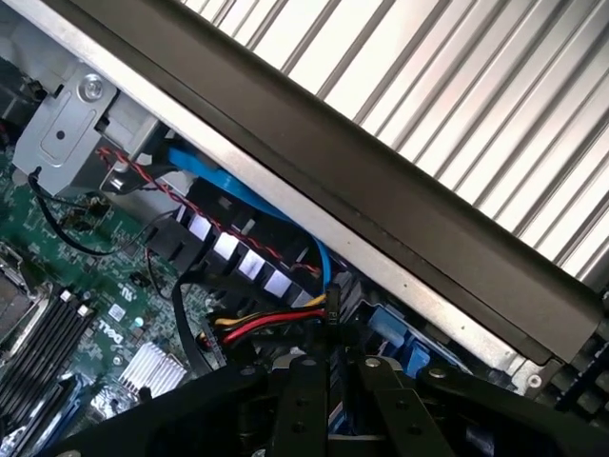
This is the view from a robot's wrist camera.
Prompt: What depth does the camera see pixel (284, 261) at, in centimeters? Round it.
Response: 22 cm

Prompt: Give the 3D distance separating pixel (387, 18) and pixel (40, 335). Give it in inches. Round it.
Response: 17 in

